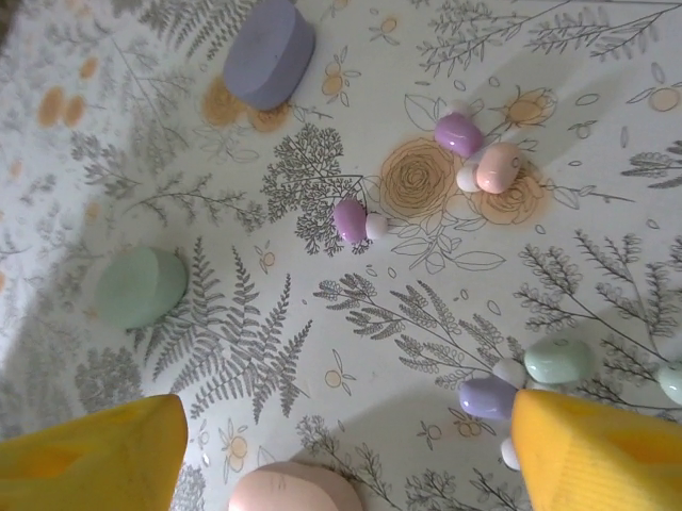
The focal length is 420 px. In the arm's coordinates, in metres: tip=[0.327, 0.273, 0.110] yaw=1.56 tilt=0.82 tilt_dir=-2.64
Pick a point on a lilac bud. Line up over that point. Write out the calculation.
Lilac bud: pixel (488, 397)
Going straight down, the gripper lands at: (451, 389)
Error right in the picture ~ 0.017 m
Error up in the picture ~ -0.003 m
Picture right, in the arm's axes = (cos(yaw), sin(yaw)) = (cos(1.56), sin(1.56)) = (0.011, 1.000)
Picture up, in the arm's axes = (-sin(yaw), cos(yaw)) = (-1.000, 0.011)
Move = error right * picture right + error up * picture up = 0.017 * (0.011, 1.000) + (-0.003) * (-1.000, 0.011) = (0.003, 0.017) m
Target = tip + move = (0.327, 0.273) + (0.003, 0.017) = (0.330, 0.290) m
Length of the move = sqrt(0.003**2 + 0.017**2) = 0.017 m
Lined up already (within 0.02 m)? 0.017 < 0.02, so yes
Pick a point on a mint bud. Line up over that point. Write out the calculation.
Mint bud: pixel (558, 359)
Going straight down, the gripper lands at: (451, 389)
Error right in the picture ~ 0.043 m
Error up in the picture ~ 0.011 m
Picture right, in the arm's axes = (cos(yaw), sin(yaw)) = (cos(1.56), sin(1.56)) = (0.011, 1.000)
Picture up, in the arm's axes = (-sin(yaw), cos(yaw)) = (-1.000, 0.011)
Move = error right * picture right + error up * picture up = 0.043 * (0.011, 1.000) + 0.011 * (-1.000, 0.011) = (-0.011, 0.043) m
Target = tip + move = (0.327, 0.273) + (-0.011, 0.043) = (0.316, 0.316) m
Length of the move = sqrt((-0.011)**2 + 0.043**2) = 0.044 m
Lined up already (within 0.02 m)? 0.044 >= 0.02, so no
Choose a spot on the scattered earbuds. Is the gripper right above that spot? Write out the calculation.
Scattered earbuds: pixel (350, 219)
Going straight down, the gripper lands at: (451, 389)
Error right in the picture ~ -0.038 m
Error up in the picture ~ 0.077 m
Picture right, in the arm's axes = (cos(yaw), sin(yaw)) = (cos(1.56), sin(1.56)) = (0.011, 1.000)
Picture up, in the arm's axes = (-sin(yaw), cos(yaw)) = (-1.000, 0.011)
Move = error right * picture right + error up * picture up = -0.038 * (0.011, 1.000) + 0.077 * (-1.000, 0.011) = (-0.077, -0.037) m
Target = tip + move = (0.327, 0.273) + (-0.077, -0.037) = (0.250, 0.236) m
Length of the move = sqrt((-0.077)**2 + (-0.037)**2) = 0.085 m
Lined up (within 0.02 m)? 0.085 >= 0.02, so no
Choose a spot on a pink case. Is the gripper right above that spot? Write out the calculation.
Pink case: pixel (293, 491)
Going straight down, the gripper lands at: (451, 389)
Error right in the picture ~ -0.062 m
Error up in the picture ~ -0.040 m
Picture right, in the arm's axes = (cos(yaw), sin(yaw)) = (cos(1.56), sin(1.56)) = (0.011, 1.000)
Picture up, in the arm's axes = (-sin(yaw), cos(yaw)) = (-1.000, 0.011)
Move = error right * picture right + error up * picture up = -0.062 * (0.011, 1.000) + (-0.040) * (-1.000, 0.011) = (0.039, -0.062) m
Target = tip + move = (0.327, 0.273) + (0.039, -0.062) = (0.366, 0.211) m
Length of the move = sqrt(0.039**2 + (-0.062)**2) = 0.073 m
Lined up (within 0.02 m)? 0.073 >= 0.02, so no
